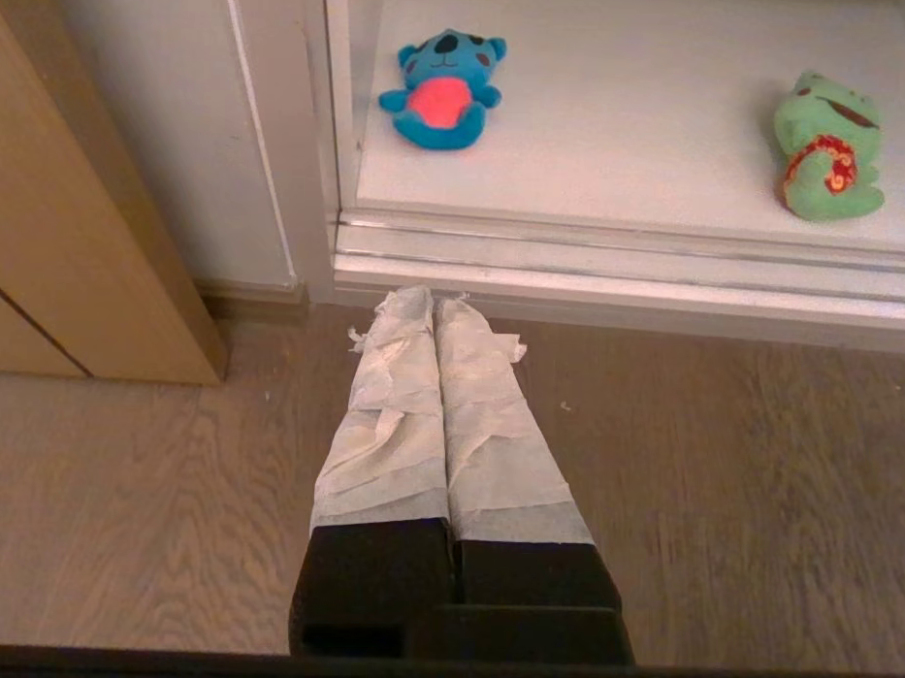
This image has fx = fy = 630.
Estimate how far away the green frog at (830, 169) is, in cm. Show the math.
Real size ≈ 17.2 cm
Edges: (823, 76), (834, 220)
Apparent size = √((834 - 823)² + (220 - 76)²) = 144 px
Distance = focal length · real size / apparent size = 630 · 17.2 / 144 = 75.2 cm
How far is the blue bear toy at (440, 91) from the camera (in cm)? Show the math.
Real size ≈ 15.4 cm
Edges: (430, 149), (452, 29)
Apparent size = √((452 - 430)² + (149 - 29)²) = 122 px
Distance = focal length · real size / apparent size = 630 · 15.4 / 122 = 79.5 cm
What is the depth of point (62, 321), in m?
0.592
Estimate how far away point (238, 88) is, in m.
0.472
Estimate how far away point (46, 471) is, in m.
0.700
